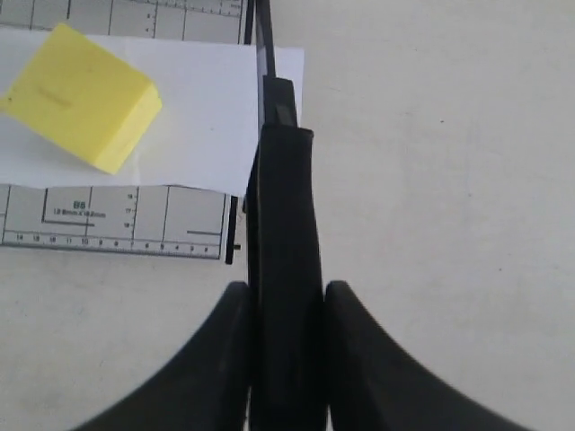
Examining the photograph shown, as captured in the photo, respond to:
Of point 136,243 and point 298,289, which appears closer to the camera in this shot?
point 298,289

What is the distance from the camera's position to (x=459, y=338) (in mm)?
377

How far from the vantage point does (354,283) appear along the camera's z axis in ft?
1.20

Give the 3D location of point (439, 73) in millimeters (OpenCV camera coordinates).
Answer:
(133, -107, 387)

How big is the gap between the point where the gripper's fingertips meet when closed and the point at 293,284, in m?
0.02

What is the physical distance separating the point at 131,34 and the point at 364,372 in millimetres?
300

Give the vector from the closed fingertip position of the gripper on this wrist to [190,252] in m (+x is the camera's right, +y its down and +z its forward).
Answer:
(-0.066, 0.007, 0.188)

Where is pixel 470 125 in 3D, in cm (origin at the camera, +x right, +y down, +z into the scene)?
(16.0, -6.2, 38.8)

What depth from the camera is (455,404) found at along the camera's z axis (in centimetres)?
6.3

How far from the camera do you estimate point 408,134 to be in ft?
1.24

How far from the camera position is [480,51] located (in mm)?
394

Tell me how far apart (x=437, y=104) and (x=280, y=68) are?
139 millimetres

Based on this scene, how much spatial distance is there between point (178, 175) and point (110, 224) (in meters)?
0.06

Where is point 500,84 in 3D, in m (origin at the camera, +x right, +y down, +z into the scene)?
(0.190, -0.099, 0.395)

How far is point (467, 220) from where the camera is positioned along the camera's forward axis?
383mm

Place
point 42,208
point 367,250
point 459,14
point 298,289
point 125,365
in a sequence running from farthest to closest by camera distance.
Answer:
point 459,14
point 367,250
point 125,365
point 42,208
point 298,289

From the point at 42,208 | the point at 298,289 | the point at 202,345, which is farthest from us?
the point at 42,208

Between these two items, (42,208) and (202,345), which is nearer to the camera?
(202,345)

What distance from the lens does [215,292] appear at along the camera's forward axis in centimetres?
34.7

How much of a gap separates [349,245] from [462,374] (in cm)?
14.6

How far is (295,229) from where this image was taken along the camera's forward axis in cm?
10.6

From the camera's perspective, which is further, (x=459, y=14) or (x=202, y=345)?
(x=459, y=14)

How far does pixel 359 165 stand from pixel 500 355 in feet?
0.66

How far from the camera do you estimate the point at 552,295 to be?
39.2cm

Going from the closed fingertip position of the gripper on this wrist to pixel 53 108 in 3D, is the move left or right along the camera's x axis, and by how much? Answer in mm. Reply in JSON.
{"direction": "left", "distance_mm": 126}

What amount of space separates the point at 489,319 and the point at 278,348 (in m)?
0.35

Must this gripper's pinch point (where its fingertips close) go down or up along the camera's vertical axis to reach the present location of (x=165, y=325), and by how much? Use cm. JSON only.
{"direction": "down", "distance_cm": 6.7}
